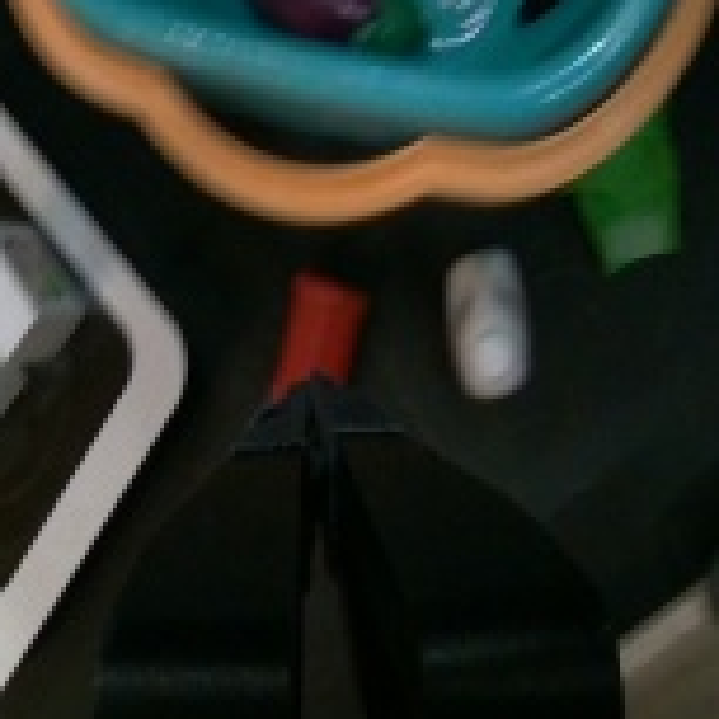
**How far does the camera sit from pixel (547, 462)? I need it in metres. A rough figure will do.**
0.29 m.

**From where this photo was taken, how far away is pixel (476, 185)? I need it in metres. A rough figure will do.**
0.18 m.

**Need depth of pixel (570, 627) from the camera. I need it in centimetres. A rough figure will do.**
8 cm.

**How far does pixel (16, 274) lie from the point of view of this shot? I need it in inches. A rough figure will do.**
10 in.

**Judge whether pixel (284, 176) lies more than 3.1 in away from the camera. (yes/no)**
Yes.

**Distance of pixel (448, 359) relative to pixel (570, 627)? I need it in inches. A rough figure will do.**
9 in.

